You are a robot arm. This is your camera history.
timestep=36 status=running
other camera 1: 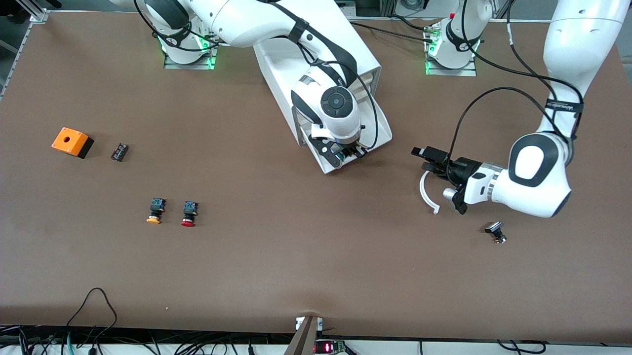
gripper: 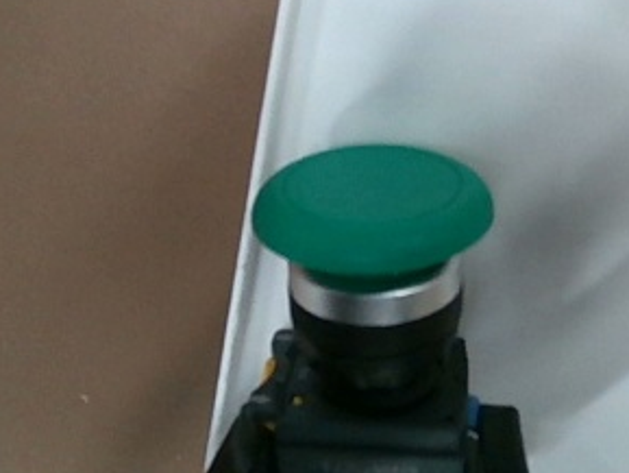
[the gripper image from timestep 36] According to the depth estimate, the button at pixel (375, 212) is 13.6 centimetres from the camera.
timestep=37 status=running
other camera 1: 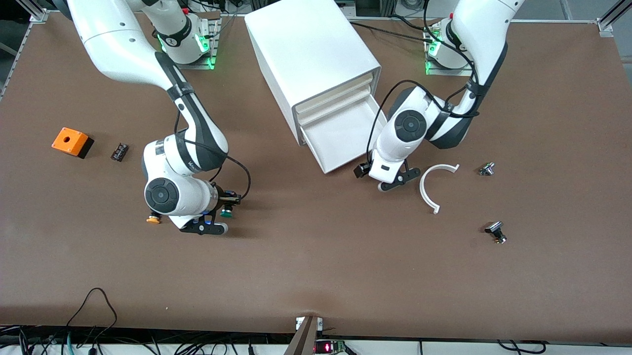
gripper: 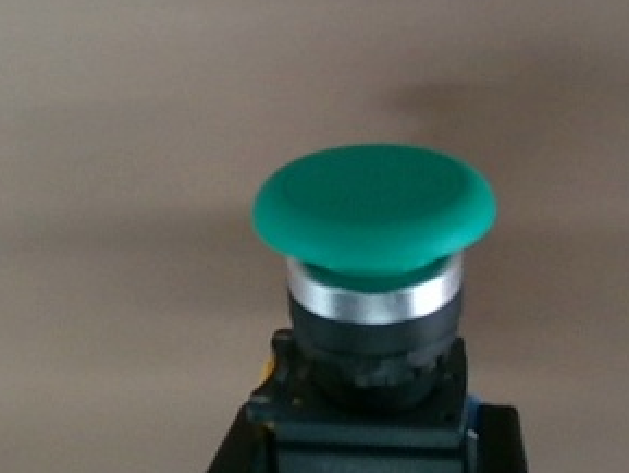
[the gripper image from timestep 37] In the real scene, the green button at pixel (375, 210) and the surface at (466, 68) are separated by 8.4 centimetres, point to point.
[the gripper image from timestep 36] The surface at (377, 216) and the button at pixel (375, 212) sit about 0.2 centimetres from each other.
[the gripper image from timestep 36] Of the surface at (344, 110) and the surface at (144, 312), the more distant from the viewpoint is the surface at (144, 312).
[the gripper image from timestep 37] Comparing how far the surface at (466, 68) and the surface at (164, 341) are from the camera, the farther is the surface at (164, 341).
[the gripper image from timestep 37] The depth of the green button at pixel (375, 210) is 13.4 centimetres.
